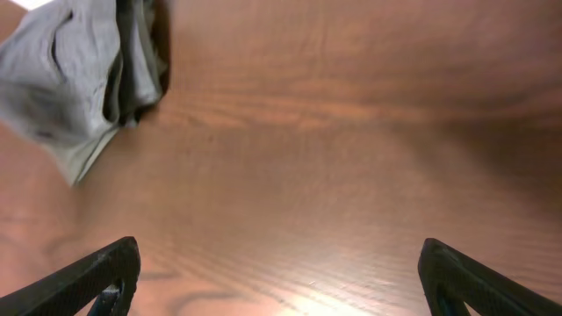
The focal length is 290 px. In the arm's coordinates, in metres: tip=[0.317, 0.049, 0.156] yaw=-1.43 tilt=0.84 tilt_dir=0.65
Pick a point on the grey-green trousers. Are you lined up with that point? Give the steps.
Grey-green trousers: at (79, 79)
Going straight down, the gripper lands at: (375, 247)
Error right in the image: about -0.369 m
Error up in the image: about 0.218 m
Image right, in the arm's axes = (cos(yaw), sin(yaw)) = (cos(-1.43), sin(-1.43)) = (0.140, -0.990)
Image up, in the arm's axes = (-sin(yaw), cos(yaw)) = (0.990, 0.140)
Move = error right * image right + error up * image up = -0.369 * (0.140, -0.990) + 0.218 * (0.990, 0.140) = (0.164, 0.396) m
New position = tip + move = (0.317, 0.049) + (0.164, 0.396) = (0.481, 0.445) m
Distance to move = sqrt(0.164^2 + 0.396^2) = 0.429 m
Lined up (within 0.02 m)? 0.429 >= 0.02, so no
